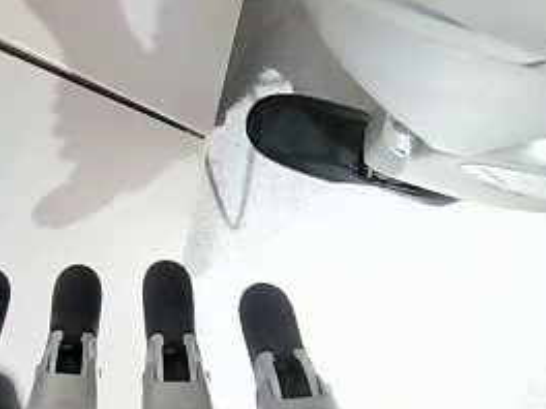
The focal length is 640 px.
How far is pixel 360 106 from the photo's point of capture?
565 millimetres

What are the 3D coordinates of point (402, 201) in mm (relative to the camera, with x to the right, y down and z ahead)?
(99, -4, 581)

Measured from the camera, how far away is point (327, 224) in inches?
22.92

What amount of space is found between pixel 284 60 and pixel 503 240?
22.0 centimetres

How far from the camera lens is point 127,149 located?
30.9cm

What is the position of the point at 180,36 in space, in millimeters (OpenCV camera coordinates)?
(-49, -93, 352)

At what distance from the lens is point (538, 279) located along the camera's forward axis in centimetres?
58.7

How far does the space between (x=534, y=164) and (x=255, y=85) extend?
0.286 metres

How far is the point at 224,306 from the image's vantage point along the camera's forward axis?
1.917ft

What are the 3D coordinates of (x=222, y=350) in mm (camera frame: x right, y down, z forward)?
(-46, 129, 592)

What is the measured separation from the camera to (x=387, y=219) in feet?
1.909

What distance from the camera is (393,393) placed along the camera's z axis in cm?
59.7

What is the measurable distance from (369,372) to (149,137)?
33.9cm

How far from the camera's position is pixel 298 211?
0.581m

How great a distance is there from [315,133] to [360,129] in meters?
0.034

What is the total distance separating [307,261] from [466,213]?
12.7cm

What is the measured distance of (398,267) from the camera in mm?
587
